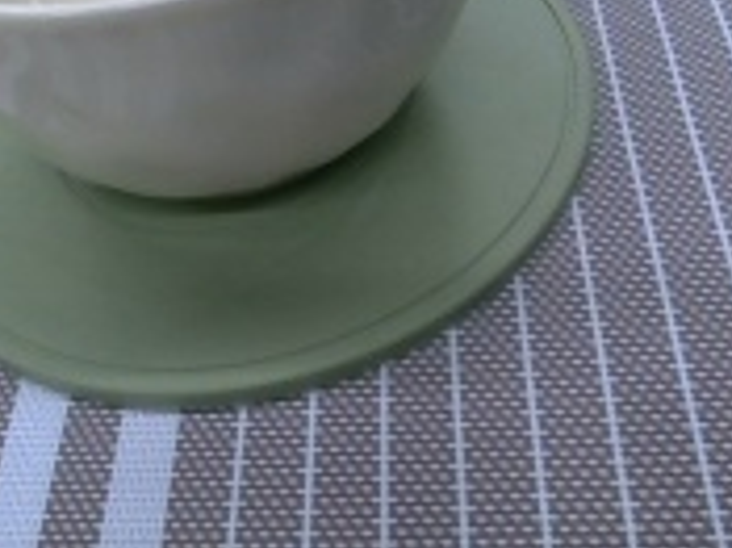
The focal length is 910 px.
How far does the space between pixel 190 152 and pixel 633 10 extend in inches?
4.83

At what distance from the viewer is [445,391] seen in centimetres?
16.4

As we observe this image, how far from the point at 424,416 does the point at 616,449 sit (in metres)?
0.032

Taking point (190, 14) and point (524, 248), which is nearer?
point (190, 14)

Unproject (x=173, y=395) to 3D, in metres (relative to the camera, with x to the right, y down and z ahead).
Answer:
(-0.036, 0.022, 0.164)

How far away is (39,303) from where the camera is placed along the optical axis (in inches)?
7.09

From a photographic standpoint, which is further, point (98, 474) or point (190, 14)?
point (98, 474)

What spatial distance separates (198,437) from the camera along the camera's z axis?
6.39 inches

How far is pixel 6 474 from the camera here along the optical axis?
0.529ft

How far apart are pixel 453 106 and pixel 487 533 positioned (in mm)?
96

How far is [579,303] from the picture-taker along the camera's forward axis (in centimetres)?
17.2

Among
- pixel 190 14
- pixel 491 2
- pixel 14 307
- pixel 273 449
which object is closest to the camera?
pixel 190 14

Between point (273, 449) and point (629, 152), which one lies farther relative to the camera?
point (629, 152)

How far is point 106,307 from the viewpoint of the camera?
17.8 centimetres

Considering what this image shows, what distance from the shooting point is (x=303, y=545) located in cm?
14.7

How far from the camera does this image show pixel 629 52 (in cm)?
21.5

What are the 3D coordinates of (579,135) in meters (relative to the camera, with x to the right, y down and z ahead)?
(0.043, -0.028, 0.193)

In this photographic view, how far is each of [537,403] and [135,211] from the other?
9.3 centimetres

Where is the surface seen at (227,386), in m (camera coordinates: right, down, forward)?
(-0.025, 0.021, 0.163)

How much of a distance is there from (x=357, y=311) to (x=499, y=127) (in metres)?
0.055

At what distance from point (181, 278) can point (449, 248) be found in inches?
2.09

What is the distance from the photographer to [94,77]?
5.37 inches

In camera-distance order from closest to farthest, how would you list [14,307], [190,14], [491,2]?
[190,14], [14,307], [491,2]
